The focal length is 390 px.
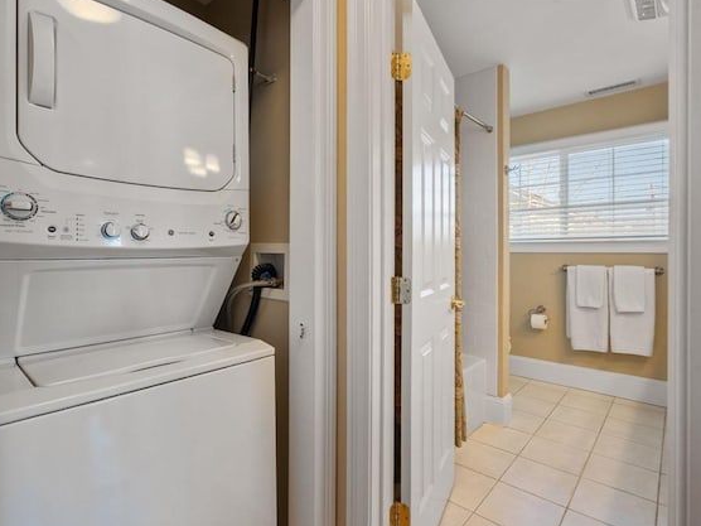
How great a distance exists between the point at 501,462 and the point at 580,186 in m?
2.24

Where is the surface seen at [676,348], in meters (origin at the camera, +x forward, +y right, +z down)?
(0.73, 0.61, 0.16)

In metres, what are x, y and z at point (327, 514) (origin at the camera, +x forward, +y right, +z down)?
(1.23, -0.07, 0.79)

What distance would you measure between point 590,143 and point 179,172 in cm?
311

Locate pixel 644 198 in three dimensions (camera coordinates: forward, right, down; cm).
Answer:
(284, 215, -47)

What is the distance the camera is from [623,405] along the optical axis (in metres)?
2.82

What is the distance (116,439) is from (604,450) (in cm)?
245

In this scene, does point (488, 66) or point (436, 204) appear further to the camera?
point (488, 66)

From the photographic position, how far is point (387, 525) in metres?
1.25

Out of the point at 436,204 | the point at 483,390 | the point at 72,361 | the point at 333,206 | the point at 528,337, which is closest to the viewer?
the point at 72,361

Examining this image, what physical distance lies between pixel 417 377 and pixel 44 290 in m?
1.12

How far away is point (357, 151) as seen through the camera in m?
1.19

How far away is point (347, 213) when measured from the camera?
47.7 inches

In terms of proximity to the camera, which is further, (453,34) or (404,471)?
(453,34)

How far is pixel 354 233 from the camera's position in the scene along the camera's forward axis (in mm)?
1192

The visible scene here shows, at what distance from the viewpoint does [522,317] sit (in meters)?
3.41

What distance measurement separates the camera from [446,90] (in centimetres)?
169

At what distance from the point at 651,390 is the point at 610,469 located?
3.89 feet

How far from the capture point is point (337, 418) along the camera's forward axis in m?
1.25

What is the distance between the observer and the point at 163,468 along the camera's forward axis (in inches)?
36.8

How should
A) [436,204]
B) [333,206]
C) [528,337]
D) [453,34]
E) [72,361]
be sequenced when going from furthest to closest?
[528,337] → [453,34] → [436,204] → [333,206] → [72,361]

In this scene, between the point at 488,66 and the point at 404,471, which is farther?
the point at 488,66

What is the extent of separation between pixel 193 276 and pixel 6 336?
466 millimetres
